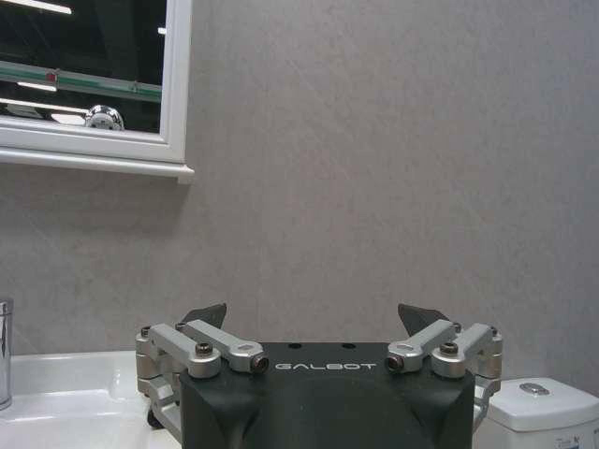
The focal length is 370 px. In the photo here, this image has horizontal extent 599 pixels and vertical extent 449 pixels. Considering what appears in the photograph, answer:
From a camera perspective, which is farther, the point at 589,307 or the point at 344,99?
the point at 589,307

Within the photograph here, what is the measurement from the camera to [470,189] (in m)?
1.035

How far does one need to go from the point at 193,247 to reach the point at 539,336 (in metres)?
1.056

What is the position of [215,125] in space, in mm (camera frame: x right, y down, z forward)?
(-178, -227, 818)

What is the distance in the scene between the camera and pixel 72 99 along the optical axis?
0.671 meters

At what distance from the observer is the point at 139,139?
0.672m

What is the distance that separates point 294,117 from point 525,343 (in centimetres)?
95.0

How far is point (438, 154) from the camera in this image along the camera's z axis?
1.004 metres

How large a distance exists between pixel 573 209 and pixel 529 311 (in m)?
0.370

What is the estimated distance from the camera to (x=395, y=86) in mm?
966

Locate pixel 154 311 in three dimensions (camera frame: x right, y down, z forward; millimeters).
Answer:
(-295, 178, 767)

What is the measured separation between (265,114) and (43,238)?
1.744ft

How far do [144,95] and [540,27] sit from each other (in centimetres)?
119.7

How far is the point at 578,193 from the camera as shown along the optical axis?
1.167m

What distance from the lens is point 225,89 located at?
0.827 meters

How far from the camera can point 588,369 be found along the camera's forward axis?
3.815 feet

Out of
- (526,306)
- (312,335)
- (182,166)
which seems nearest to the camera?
(182,166)

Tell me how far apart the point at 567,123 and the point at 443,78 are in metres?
0.489

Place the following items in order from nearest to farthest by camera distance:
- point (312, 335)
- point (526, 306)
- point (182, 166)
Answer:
point (182, 166) → point (312, 335) → point (526, 306)

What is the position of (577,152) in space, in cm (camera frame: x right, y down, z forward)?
(91.3, -23.9, 116.9)

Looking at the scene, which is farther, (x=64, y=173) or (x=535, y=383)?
(x=535, y=383)

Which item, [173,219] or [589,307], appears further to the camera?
[589,307]

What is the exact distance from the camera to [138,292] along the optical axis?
758 millimetres
